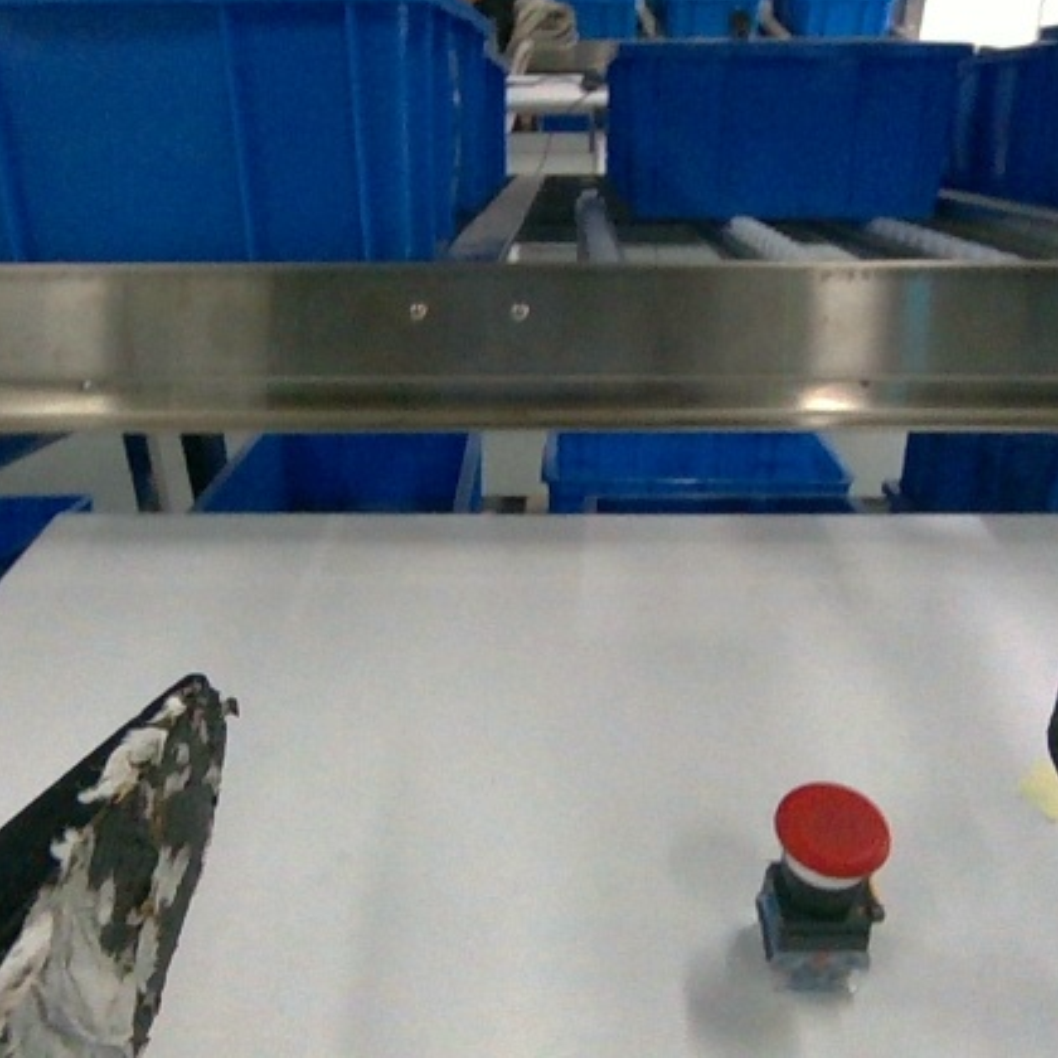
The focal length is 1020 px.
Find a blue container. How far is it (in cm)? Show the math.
Position in the image: (779, 127)
Endpoints: (610, 129), (948, 129)
Size in the image = 948 - 610 = 338 px
Actual size ≈ 33.1 cm
Distance = focal length · actual size / size in the image = 1020 · 33.1 / 338 = 99.9 cm
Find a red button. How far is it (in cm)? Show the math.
Position in the image: (830, 824)
Endpoints: (777, 831), (887, 831)
Size in the image = 887 - 777 = 110 px
Actual size ≈ 3.7 cm
Distance = focal length · actual size / size in the image = 1020 · 3.7 / 110 = 34.3 cm
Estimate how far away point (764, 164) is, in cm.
102.1
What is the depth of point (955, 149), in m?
1.164
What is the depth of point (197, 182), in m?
0.555
